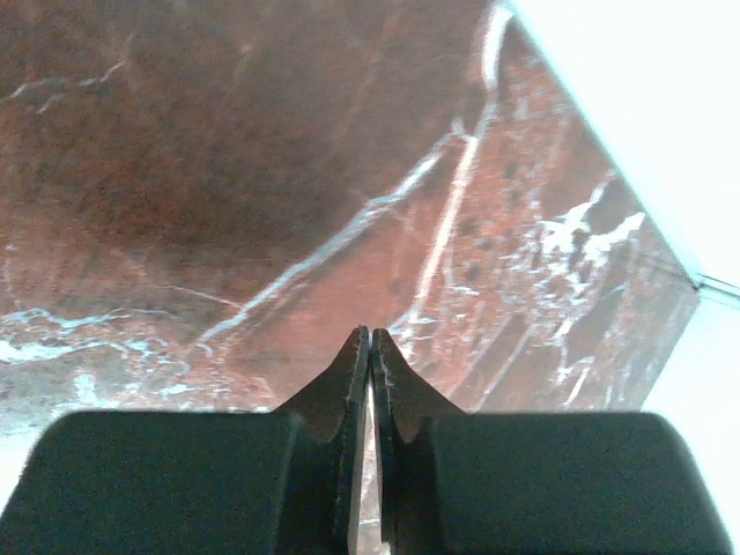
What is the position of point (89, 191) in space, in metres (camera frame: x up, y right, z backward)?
(0.021, -0.066, -0.105)

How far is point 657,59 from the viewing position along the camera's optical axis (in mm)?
214

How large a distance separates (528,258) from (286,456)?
24.8cm

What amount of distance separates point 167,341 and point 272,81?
0.080 metres

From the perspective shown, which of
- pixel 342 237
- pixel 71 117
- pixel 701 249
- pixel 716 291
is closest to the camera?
pixel 71 117

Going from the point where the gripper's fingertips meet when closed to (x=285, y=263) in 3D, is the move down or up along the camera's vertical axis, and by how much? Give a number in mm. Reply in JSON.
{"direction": "up", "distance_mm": 23}

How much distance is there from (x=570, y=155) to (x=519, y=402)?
0.618 feet

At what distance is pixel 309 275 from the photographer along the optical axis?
0.158 metres

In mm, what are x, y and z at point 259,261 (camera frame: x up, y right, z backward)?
(5, -35, -143)

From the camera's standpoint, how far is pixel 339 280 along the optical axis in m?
0.168

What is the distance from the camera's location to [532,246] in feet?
0.840

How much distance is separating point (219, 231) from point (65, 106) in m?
0.047

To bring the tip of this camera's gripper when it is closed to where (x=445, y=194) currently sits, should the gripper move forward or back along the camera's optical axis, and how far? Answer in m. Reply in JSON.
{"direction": "forward", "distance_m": 0.039}

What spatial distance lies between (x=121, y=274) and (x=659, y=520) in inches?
4.82

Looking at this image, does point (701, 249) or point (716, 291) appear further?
point (716, 291)

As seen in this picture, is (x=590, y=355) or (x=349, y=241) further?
(x=590, y=355)

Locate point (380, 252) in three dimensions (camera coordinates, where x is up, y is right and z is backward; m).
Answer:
(0.010, 0.004, -0.178)

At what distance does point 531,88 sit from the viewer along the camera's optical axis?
0.651 feet

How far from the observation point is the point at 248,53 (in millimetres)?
116

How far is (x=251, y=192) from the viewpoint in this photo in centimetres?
13.2

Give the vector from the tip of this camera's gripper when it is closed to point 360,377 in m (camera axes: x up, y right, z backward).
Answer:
(-0.004, 0.004, 0.050)

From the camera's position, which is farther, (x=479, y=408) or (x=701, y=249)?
(x=701, y=249)

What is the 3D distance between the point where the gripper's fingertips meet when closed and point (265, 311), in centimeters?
3.0

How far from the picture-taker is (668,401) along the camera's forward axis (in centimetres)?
73.2

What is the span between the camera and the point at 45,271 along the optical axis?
10.5 cm

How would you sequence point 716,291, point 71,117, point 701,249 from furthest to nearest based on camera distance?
point 716,291 > point 701,249 > point 71,117

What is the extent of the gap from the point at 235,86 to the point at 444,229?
0.109m
